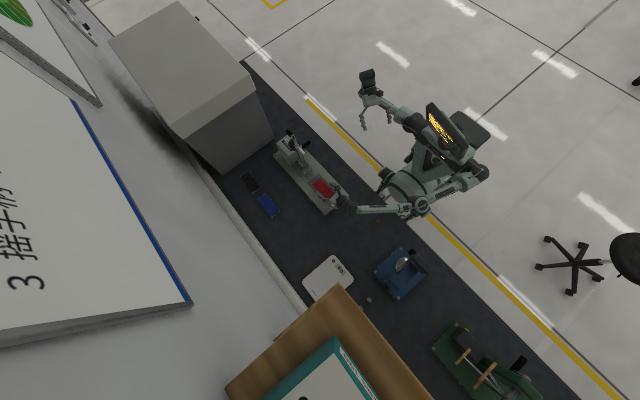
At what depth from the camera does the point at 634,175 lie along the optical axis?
2.146 m

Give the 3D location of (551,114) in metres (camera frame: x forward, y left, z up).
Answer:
(2.393, -2.329, 0.860)

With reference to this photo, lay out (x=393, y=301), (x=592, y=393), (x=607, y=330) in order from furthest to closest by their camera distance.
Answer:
1. (x=607, y=330)
2. (x=592, y=393)
3. (x=393, y=301)

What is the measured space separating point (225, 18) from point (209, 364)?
3994mm

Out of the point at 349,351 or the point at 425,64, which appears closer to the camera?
the point at 349,351

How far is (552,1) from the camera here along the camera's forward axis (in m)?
2.867

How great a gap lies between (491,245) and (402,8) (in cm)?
299.2

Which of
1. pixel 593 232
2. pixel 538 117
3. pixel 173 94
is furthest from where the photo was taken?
pixel 538 117

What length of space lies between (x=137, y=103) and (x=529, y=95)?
3.444m

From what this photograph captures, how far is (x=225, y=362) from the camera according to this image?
0.417 m

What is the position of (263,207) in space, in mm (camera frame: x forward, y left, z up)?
(1370, 325, -43)

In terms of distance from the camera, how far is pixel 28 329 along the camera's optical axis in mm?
203

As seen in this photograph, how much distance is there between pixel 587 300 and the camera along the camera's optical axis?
1.864m

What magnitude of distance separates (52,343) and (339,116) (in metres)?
2.588

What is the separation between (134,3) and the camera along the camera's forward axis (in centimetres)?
337.2

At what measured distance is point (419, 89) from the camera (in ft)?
8.506

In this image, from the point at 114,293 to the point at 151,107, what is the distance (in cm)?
168.6

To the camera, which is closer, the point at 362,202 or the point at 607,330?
the point at 362,202

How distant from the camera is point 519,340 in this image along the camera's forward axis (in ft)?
3.564

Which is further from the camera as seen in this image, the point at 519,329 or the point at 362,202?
the point at 519,329

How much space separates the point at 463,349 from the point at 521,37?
3469 millimetres

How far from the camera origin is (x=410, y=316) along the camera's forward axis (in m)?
1.146

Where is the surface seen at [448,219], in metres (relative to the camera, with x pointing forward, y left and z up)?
(2.132, -1.152, -0.175)
